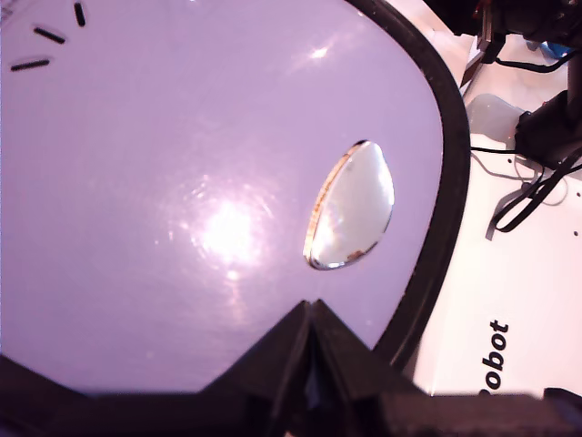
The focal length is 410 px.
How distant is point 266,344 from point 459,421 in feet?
0.183

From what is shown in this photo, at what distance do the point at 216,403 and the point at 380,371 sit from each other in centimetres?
4.2

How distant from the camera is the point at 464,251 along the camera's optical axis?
0.403 meters

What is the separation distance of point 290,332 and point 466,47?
504 mm

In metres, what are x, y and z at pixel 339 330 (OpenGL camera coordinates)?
(0.012, -0.030, -0.107)

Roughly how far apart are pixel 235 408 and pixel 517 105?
55.1 centimetres

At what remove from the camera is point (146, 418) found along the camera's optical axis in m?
0.055

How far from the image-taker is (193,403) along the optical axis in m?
0.057

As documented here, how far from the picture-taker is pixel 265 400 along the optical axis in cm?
7.2

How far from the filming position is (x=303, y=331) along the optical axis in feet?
0.357

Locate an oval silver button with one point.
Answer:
(349, 204)

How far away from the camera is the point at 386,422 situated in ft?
0.174

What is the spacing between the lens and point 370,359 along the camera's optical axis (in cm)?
9.2

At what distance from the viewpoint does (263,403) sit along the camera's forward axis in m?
0.069

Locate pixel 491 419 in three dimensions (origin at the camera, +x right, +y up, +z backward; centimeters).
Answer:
(2.5, -2.6, -5.2)
